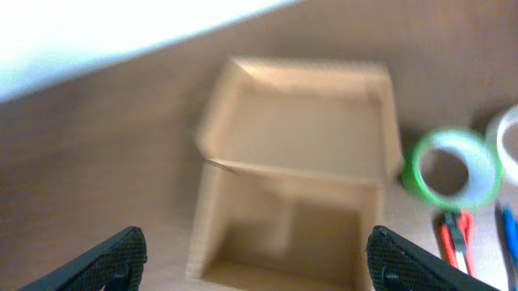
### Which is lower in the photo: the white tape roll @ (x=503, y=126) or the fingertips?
The fingertips are lower in the photo.

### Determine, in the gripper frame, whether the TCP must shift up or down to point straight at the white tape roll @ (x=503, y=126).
In the tool frame, pointing straight at the white tape roll @ (x=503, y=126) requires the gripper to move down.

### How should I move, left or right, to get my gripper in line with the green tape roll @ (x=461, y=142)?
Compared with the jaws, the green tape roll @ (x=461, y=142) is off to the right.

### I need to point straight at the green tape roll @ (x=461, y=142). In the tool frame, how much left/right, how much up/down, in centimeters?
The sideways and vertical offset from the gripper's axis to the green tape roll @ (x=461, y=142) is 25.1 centimeters to the right and 6.6 centimeters down.

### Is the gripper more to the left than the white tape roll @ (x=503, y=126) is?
yep

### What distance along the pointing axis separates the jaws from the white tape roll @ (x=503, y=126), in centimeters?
Along the tool axis, the white tape roll @ (x=503, y=126) sits beyond the tool tip by 24.0 centimeters.

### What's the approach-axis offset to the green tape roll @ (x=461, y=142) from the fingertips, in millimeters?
Moving straight along its axis, the tool tip reaches the level of the green tape roll @ (x=461, y=142) after 223 millimeters.

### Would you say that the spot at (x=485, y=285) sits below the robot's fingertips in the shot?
Yep.

